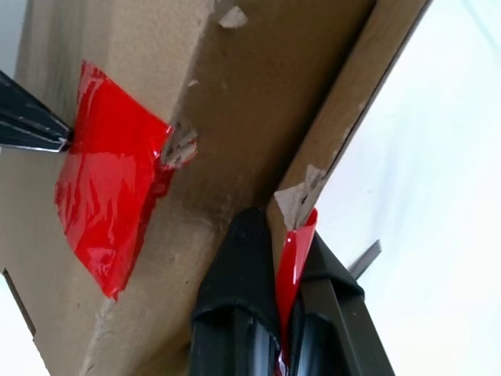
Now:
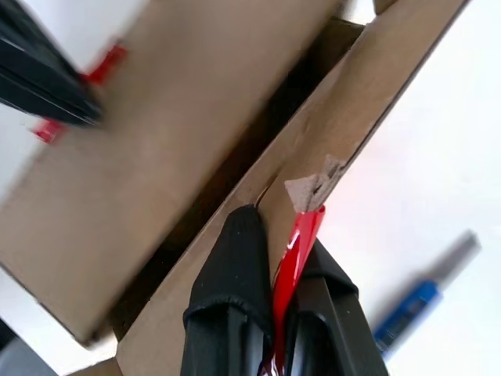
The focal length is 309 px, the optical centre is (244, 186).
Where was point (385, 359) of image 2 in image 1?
hidden
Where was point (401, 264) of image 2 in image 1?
hidden
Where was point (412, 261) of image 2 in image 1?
hidden
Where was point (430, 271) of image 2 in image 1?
hidden
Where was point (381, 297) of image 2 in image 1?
hidden
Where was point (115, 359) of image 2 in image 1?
out of view
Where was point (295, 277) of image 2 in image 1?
on the gripper
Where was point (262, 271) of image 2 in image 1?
on the gripper
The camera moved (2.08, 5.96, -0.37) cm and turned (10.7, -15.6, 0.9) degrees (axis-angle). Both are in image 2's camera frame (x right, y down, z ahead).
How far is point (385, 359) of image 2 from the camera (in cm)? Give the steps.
Same point in image 1: hidden, so can't triangulate
Depth ≈ 19.4 cm
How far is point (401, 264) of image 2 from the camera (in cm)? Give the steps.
Same point in image 1: hidden, so can't triangulate
Depth ≈ 19.5 cm
